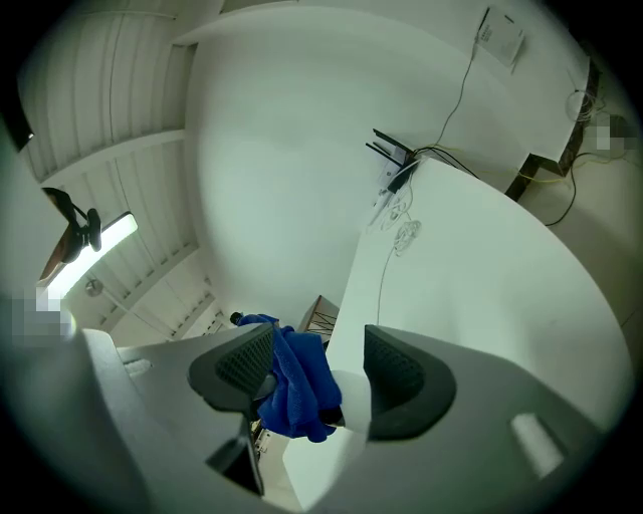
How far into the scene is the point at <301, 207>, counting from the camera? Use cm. 104.2 centimeters
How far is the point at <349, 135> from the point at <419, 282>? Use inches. 31.9 inches
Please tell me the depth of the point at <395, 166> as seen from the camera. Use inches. 20.6 inches
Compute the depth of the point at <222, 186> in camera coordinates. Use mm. 1146 millimeters
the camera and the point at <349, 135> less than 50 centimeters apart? Nope
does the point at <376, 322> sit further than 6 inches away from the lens Yep
